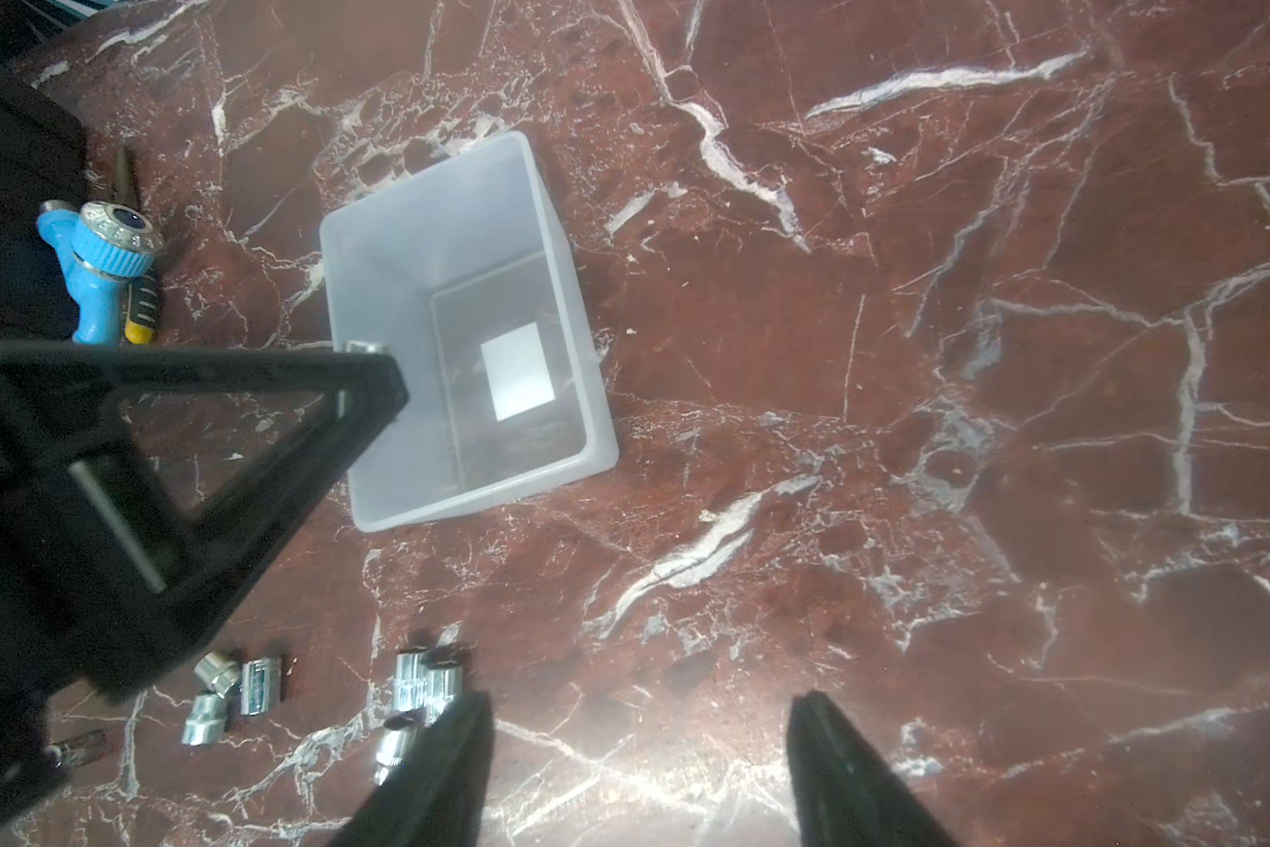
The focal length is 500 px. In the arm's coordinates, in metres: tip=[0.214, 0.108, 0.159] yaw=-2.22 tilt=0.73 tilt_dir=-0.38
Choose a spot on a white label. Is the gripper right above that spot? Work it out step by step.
White label: at (513, 356)
Spot straight below the gripper: (710, 624)
Offset right in the picture ≈ -0.107 m
Offset up in the picture ≈ 0.134 m
Picture right, in the arm's axes = (cos(yaw), sin(yaw)) = (cos(-2.22), sin(-2.22)) = (-0.605, -0.797)
Picture up, in the arm's axes = (-sin(yaw), cos(yaw)) = (0.797, -0.605)
Move = offset right * picture right + offset up * picture up = -0.107 * (-0.605, -0.797) + 0.134 * (0.797, -0.605) = (0.172, 0.004) m
New position = tip + move = (0.214, 0.108) + (0.172, 0.004) = (0.386, 0.112) m
Length of the move = sqrt(0.172^2 + 0.004^2) = 0.172 m
Lined up (within 0.02 m)? 0.172 >= 0.02, so no
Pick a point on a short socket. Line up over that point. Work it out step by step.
Short socket: at (205, 720)
Spot straight below the gripper: (710, 624)
Offset right in the picture ≈ -0.278 m
Offset up in the picture ≈ -0.054 m
Picture right, in the arm's axes = (cos(yaw), sin(yaw)) = (cos(-2.22), sin(-2.22)) = (-0.605, -0.797)
Picture up, in the arm's axes = (-sin(yaw), cos(yaw)) = (0.797, -0.605)
Move = offset right * picture right + offset up * picture up = -0.278 * (-0.605, -0.797) + (-0.054) * (0.797, -0.605) = (0.125, 0.254) m
New position = tip + move = (0.214, 0.108) + (0.125, 0.254) = (0.339, 0.362) m
Length of the move = sqrt(0.125^2 + 0.254^2) = 0.283 m
Lined up to begin with (within 0.02 m)? 0.283 >= 0.02, so no
